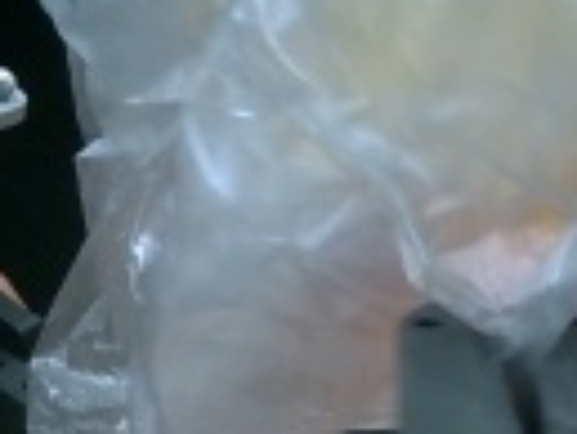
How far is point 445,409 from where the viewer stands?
0.266 ft

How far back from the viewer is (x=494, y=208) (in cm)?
10.6

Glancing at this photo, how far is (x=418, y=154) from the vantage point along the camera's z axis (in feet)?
0.359

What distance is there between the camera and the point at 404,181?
0.110 metres
